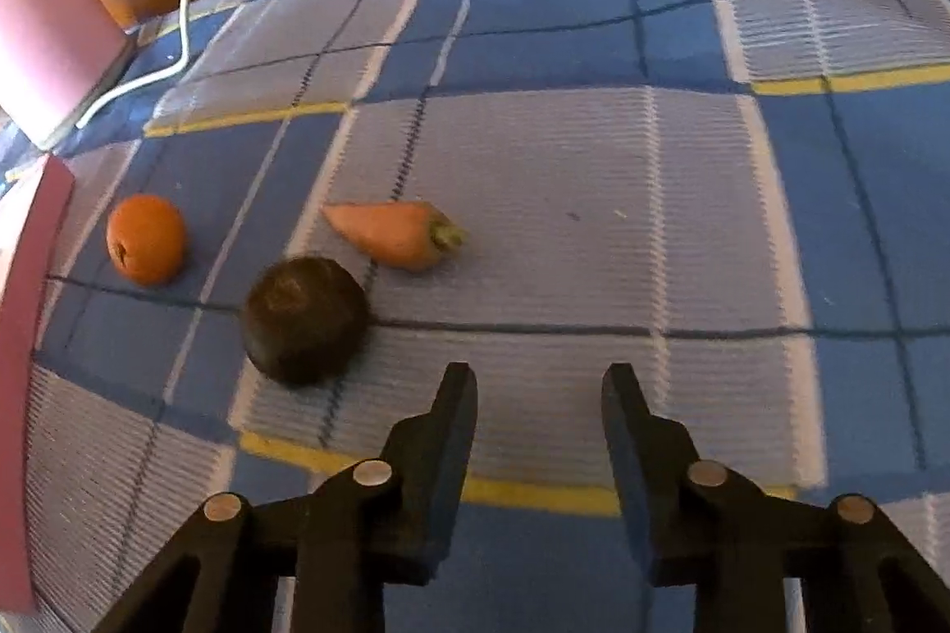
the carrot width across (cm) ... 2.2
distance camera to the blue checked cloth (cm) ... 15.5
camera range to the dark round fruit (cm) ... 13.5
